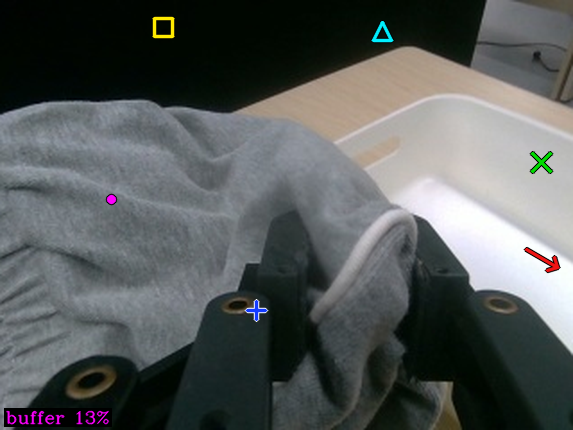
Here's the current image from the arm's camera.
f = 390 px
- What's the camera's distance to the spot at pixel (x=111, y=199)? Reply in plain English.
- Looking through the camera, the spot at pixel (x=111, y=199) is about 4.4 in away.
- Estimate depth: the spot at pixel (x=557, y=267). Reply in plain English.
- Relative to the camera, the spot at pixel (x=557, y=267) sits at a depth of 12.1 in.
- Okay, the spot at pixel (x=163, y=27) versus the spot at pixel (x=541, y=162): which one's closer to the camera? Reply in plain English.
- The spot at pixel (x=163, y=27) and the spot at pixel (x=541, y=162) differ in depth, and the closer of them is the spot at pixel (x=541, y=162).
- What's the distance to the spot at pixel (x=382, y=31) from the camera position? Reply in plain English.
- Relative to the camera, the spot at pixel (x=382, y=31) sits at a depth of 45.2 in.
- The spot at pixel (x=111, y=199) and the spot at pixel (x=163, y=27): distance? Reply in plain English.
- Going straight from the spot at pixel (x=111, y=199) to the spot at pixel (x=163, y=27) covers 34.2 in.
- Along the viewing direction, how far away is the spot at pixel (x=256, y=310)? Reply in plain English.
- From the viewpoint of this photo, the spot at pixel (x=256, y=310) is 2.7 in away.
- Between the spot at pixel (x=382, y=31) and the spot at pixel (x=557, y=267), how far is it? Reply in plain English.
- Straight-line distance, the spot at pixel (x=557, y=267) to the spot at pixel (x=382, y=31): 40.6 in.
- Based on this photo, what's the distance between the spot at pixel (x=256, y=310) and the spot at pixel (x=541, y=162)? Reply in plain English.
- The direct distance between the spot at pixel (x=256, y=310) and the spot at pixel (x=541, y=162) works out to 13.0 in.
